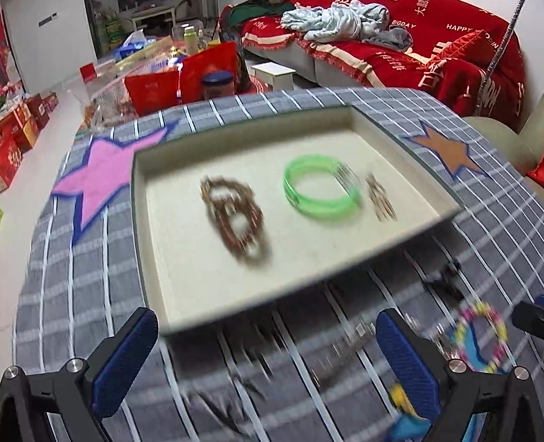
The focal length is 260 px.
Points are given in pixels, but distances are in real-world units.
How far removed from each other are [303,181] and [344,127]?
0.454 feet

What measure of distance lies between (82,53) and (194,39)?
3.839 metres

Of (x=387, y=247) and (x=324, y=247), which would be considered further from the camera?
(x=324, y=247)

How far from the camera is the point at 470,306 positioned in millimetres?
176

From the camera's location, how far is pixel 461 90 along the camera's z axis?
0.668 metres

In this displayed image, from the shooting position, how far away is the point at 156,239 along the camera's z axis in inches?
8.73

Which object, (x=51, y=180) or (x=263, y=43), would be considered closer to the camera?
(x=51, y=180)

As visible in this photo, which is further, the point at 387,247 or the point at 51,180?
the point at 51,180

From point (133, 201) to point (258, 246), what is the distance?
120 mm

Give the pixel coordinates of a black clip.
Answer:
[444, 279]

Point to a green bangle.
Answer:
(320, 195)

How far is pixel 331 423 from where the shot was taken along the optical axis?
0.128 m

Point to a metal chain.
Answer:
(342,354)

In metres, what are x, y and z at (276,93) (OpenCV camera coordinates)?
(0.009, -0.222, 0.419)

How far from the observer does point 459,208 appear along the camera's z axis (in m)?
0.207

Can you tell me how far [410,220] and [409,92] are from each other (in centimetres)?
40.9

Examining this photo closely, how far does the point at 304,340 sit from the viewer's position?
0.168m

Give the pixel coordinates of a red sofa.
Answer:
(411,41)

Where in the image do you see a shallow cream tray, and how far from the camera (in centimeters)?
(187,283), 19.4 centimeters

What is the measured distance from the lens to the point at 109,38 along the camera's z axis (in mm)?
3453

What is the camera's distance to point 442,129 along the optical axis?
1.242 feet

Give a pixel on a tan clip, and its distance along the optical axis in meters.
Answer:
[380, 201], 0.251 meters

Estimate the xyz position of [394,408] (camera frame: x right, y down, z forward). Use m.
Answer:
(0.086, 0.127, 0.132)
